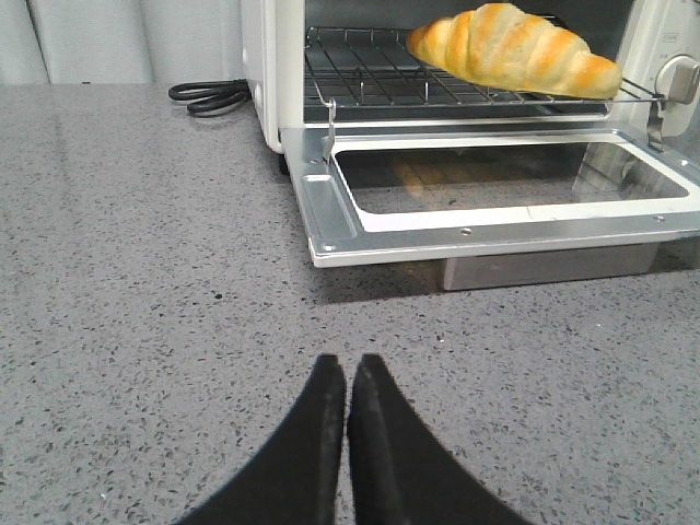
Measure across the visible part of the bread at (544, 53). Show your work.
True size: about 15.0 cm
Edge pixels: (415, 29), (619, 67)
Apparent size = sqrt((619 - 415)^2 + (67 - 29)^2) = 208 px
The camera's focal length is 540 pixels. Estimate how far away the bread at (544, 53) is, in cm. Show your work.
Distance = focal length * true size / apparent size = 540 * 15.0 / 208 = 38.9 cm
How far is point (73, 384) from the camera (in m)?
0.234
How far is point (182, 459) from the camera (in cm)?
20.5
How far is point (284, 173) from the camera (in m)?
0.424
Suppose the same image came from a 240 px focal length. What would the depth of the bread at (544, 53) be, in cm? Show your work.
Distance = focal length * true size / apparent size = 240 * 15.0 / 208 = 17.3 cm
